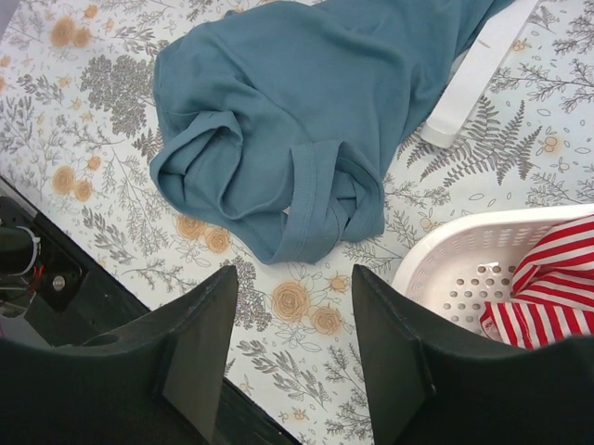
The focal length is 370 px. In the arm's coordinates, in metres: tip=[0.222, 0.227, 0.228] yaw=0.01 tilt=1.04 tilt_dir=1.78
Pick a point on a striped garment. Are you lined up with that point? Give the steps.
Striped garment: pixel (549, 310)
Where the gripper would land if lowered straight down: (369, 275)
Gap right in the picture ≈ 0.129 m
Gap up in the picture ≈ -0.022 m
Picture right, in the arm's axes = (cos(yaw), sin(yaw)) = (cos(0.01), sin(0.01)) = (1.000, 0.010)
Picture up, in the arm's axes = (-sin(yaw), cos(yaw)) = (-0.010, 1.000)
Move = gap right * picture right + gap up * picture up = 0.129 * (1.000, 0.010) + (-0.022) * (-0.010, 1.000) = (0.129, -0.021) m
Goal = tip + move = (0.222, 0.227) + (0.129, -0.021) = (0.351, 0.206) m
Length of the move = sqrt(0.129^2 + (-0.021)^2) = 0.131 m
Lined up (within 0.02 m)? 0.131 >= 0.02, so no
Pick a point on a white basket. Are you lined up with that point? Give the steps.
White basket: pixel (460, 266)
Where the gripper would land if lowered straight down: (369, 275)
Gap right in the picture ≈ 0.081 m
Gap up in the picture ≈ 0.008 m
Picture right, in the arm's axes = (cos(yaw), sin(yaw)) = (cos(0.01), sin(0.01)) = (1.000, 0.010)
Picture up, in the arm's axes = (-sin(yaw), cos(yaw)) = (-0.010, 1.000)
Move = gap right * picture right + gap up * picture up = 0.081 * (1.000, 0.010) + 0.008 * (-0.010, 1.000) = (0.081, 0.009) m
Goal = tip + move = (0.222, 0.227) + (0.081, 0.009) = (0.303, 0.236) m
Length of the move = sqrt(0.081^2 + 0.009^2) = 0.081 m
Lined up (within 0.02 m)? 0.081 >= 0.02, so no
